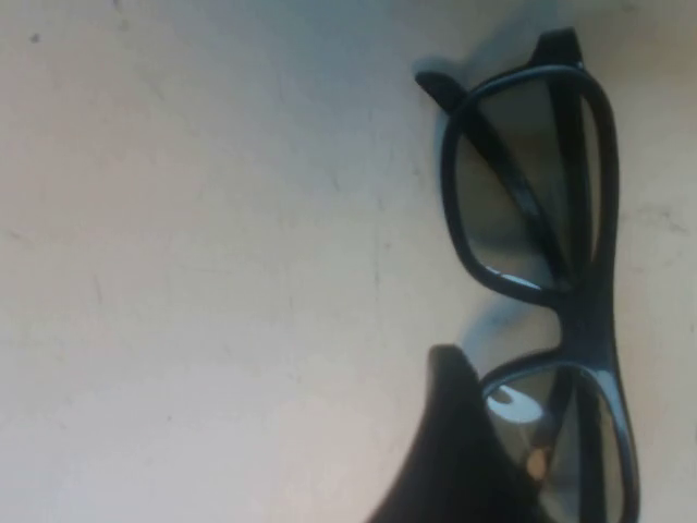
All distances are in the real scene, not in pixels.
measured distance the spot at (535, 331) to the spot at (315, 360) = 3in
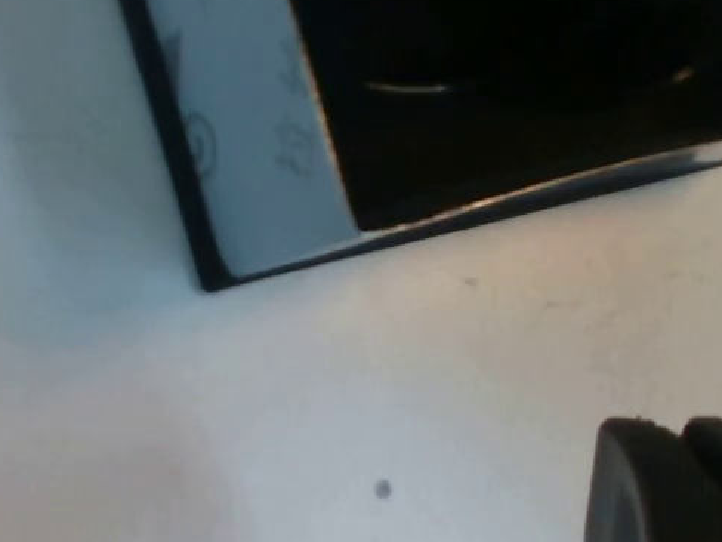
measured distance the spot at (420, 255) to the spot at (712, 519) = 3in
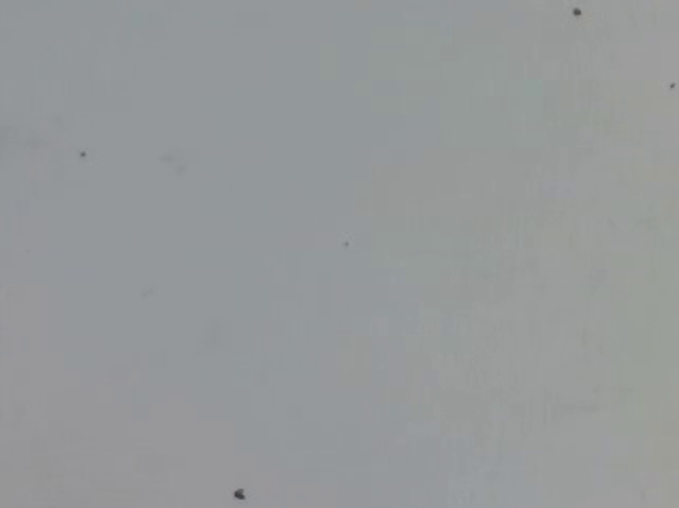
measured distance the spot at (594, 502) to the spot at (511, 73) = 6in
